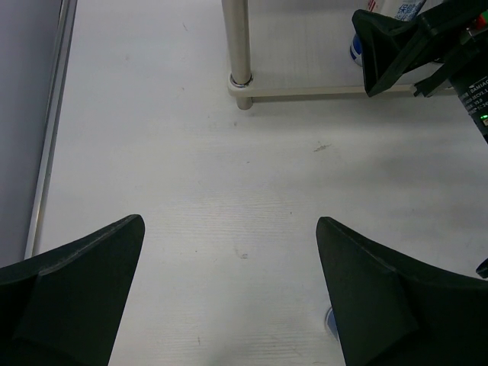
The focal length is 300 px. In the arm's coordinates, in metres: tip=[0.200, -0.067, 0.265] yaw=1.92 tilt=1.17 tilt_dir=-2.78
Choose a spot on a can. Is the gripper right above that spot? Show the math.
Can: pixel (402, 13)
Going straight down, the gripper lands at: (242, 254)
Offset right in the image ≈ 0.162 m
Offset up in the image ≈ 0.223 m
Image right, in the arm's axes = (cos(yaw), sin(yaw)) = (cos(1.92), sin(1.92)) = (-0.342, 0.940)
Image up, in the arm's axes = (-sin(yaw), cos(yaw)) = (-0.940, -0.342)
Move = offset right * image right + offset up * image up = 0.162 * (-0.342, 0.940) + 0.223 * (-0.940, -0.342) = (-0.265, 0.076) m
Target = tip + move = (0.200, -0.067) + (-0.265, 0.076) = (-0.065, 0.009) m
Length of the move = sqrt((-0.265)^2 + 0.076^2) = 0.276 m
Lined up (within 0.02 m)? 0.276 >= 0.02, so no
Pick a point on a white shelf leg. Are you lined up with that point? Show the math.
White shelf leg: pixel (236, 13)
Going straight down, the gripper lands at: (242, 254)
Offset right in the image ≈ -0.001 m
Offset up in the image ≈ 0.202 m
Image right, in the arm's axes = (cos(yaw), sin(yaw)) = (cos(1.92), sin(1.92)) = (-0.342, 0.940)
Image up, in the arm's axes = (-sin(yaw), cos(yaw)) = (-0.940, -0.342)
Move = offset right * image right + offset up * image up = -0.001 * (-0.342, 0.940) + 0.202 * (-0.940, -0.342) = (-0.190, -0.070) m
Target = tip + move = (0.200, -0.067) + (-0.190, -0.070) = (0.010, -0.137) m
Length of the move = sqrt((-0.190)^2 + (-0.070)^2) = 0.202 m
Lined up (within 0.02 m)? 0.202 >= 0.02, so no
